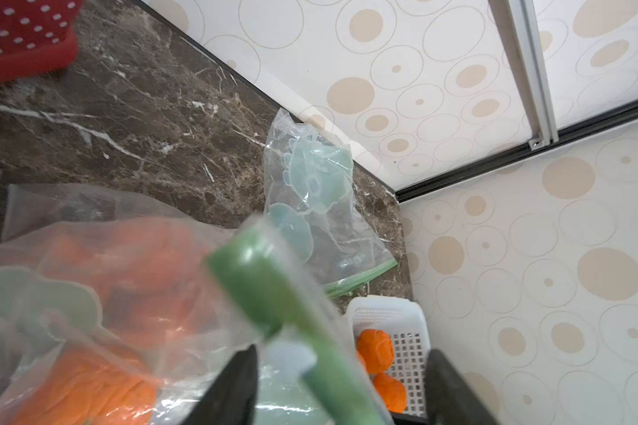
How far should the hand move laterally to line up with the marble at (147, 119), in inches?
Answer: 9 inches left
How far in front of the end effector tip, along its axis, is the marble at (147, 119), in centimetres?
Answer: 31 centimetres
